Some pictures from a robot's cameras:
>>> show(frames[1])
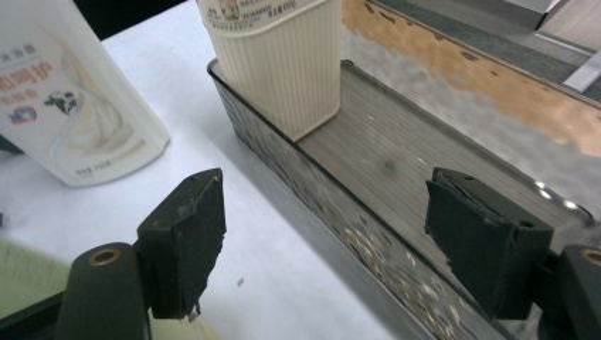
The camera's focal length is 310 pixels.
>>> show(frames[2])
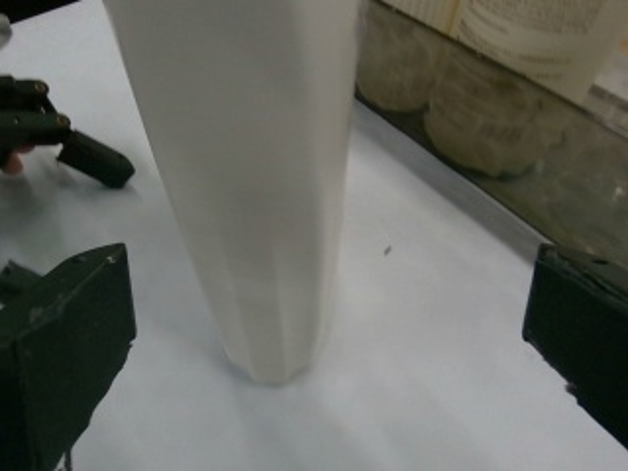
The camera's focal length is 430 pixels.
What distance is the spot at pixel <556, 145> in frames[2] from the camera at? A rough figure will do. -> 208 mm
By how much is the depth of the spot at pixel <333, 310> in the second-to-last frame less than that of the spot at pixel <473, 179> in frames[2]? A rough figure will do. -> 60 mm
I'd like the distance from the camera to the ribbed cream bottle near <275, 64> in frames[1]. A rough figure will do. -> 206 mm
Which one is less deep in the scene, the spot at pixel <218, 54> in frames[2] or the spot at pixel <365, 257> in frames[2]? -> the spot at pixel <218, 54> in frames[2]
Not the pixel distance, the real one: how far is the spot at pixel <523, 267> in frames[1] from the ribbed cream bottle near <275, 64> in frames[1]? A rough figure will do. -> 178 mm
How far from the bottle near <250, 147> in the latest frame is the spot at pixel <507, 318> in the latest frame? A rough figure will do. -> 176 mm
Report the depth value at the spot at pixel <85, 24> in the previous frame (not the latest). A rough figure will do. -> 198 mm
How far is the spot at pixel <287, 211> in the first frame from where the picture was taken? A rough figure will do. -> 244 mm
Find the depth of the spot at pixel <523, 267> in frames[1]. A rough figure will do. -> 68 mm
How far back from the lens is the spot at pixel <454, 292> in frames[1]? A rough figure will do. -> 122 mm
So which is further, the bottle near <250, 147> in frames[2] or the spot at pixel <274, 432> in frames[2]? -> the spot at pixel <274, 432> in frames[2]
